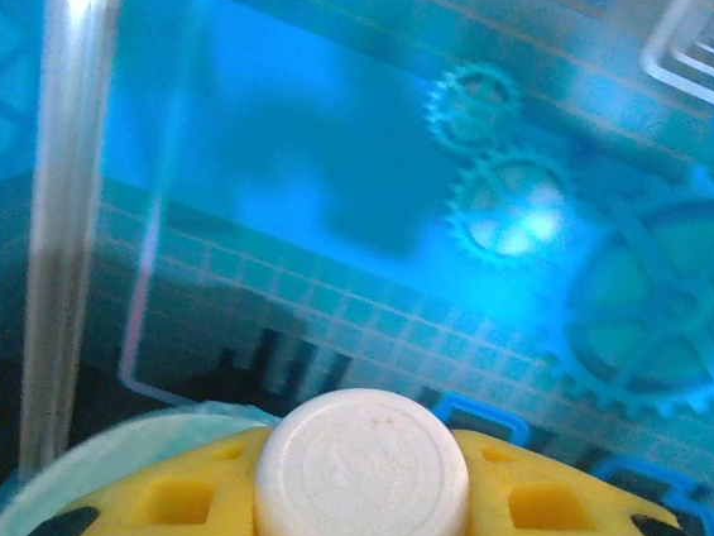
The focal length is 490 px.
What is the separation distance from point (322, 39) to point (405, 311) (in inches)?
10.73

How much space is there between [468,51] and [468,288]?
0.22 metres

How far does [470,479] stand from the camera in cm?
8.1

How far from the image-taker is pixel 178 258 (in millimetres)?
513

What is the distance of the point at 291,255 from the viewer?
0.50 metres

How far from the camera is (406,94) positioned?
0.43 m

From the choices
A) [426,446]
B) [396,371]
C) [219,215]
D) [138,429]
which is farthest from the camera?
[396,371]

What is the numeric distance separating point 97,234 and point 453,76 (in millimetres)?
382

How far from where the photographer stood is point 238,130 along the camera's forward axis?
0.45 meters

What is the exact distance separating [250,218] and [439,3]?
25.3 centimetres

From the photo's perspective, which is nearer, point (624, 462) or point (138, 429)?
point (138, 429)

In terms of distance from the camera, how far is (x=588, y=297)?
0.50 metres

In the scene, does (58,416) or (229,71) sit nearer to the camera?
(229,71)

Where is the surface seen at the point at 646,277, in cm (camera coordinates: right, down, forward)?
(28.7, 0.9, 48.6)

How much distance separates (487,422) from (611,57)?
0.40 metres

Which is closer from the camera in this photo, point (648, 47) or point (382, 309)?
point (648, 47)

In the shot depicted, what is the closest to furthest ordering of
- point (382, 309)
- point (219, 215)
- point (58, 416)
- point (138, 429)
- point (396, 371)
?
1. point (138, 429)
2. point (219, 215)
3. point (382, 309)
4. point (396, 371)
5. point (58, 416)

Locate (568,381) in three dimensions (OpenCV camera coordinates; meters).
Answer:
(0.236, 0.126, 0.545)

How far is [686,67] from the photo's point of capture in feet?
1.33

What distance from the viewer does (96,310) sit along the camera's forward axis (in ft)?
1.79

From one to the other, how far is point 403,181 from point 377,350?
19.3 cm

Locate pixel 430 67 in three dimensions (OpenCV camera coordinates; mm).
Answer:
(62, -169, 418)

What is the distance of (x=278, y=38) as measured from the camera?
0.41m
